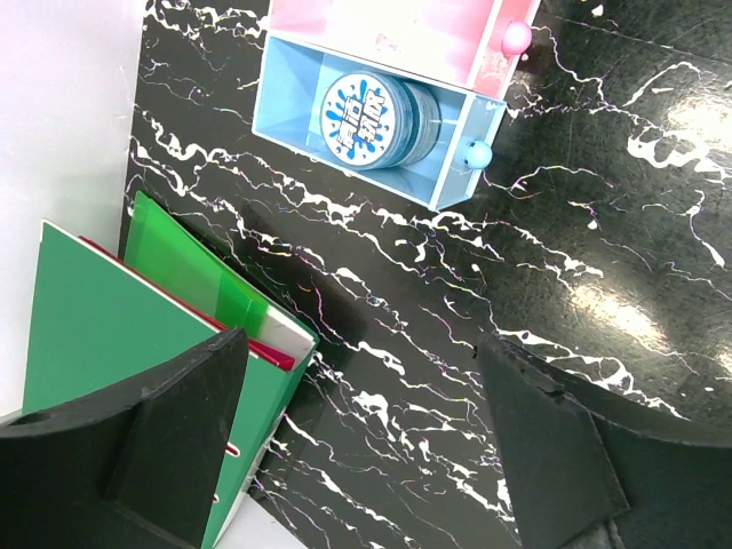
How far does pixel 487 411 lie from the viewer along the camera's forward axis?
38.0cm

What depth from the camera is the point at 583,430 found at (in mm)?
77

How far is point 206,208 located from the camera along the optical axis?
49.8 cm

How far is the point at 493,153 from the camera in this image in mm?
333

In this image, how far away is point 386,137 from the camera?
293mm

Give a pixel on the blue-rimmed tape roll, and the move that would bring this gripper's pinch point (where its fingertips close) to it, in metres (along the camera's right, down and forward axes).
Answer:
[375, 120], offset (0.007, -0.123, 0.144)

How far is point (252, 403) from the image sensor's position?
40.9 centimetres

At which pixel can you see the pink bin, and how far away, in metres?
(423,34), 0.336 metres

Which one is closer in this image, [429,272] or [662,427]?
[662,427]

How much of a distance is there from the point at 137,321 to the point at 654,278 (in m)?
0.433

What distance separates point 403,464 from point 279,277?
22.5cm

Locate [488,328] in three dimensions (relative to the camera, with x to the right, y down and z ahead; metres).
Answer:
(0.099, 0.041, 0.363)

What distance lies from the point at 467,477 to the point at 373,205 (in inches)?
10.23

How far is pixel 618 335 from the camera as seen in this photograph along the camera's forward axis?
0.316 m

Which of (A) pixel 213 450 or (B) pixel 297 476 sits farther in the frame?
(B) pixel 297 476

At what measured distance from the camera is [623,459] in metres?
0.065

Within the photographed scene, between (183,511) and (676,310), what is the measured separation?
1.042 feet

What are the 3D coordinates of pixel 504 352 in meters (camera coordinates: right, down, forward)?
(0.038, 0.020, 0.123)
